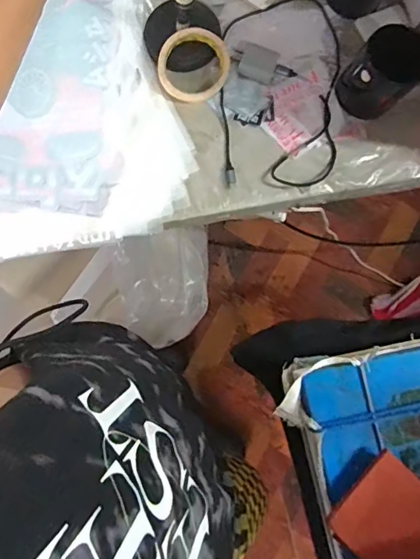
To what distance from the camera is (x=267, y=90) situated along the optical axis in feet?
2.15

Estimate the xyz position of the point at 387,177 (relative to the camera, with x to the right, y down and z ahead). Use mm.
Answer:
(239, -141, 673)

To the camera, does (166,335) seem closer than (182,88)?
No

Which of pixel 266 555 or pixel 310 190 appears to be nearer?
pixel 310 190

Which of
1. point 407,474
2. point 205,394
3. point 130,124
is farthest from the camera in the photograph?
point 205,394

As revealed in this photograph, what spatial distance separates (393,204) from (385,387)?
1085 mm

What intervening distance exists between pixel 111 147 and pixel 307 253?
91.7 cm

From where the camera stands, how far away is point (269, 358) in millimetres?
556

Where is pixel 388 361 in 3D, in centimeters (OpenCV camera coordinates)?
(15.4, 6.9, 45.1)

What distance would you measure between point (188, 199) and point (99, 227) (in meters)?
0.12

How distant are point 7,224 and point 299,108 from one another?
0.42 m

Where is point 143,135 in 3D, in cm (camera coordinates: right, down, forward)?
(-9.0, -19.3, 62.4)

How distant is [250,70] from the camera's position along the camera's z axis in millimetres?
650

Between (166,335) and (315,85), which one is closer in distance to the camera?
(315,85)

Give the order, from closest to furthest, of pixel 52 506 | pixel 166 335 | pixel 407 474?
pixel 52 506 < pixel 407 474 < pixel 166 335

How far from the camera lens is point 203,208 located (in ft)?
2.08

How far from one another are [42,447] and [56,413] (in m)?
0.03

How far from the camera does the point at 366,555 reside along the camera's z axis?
0.41 metres

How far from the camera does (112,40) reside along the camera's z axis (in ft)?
2.07

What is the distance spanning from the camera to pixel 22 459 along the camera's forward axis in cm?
20.0

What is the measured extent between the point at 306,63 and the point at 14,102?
1.333 ft

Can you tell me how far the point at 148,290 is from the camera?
2.685 ft

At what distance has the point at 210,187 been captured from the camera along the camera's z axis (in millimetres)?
639
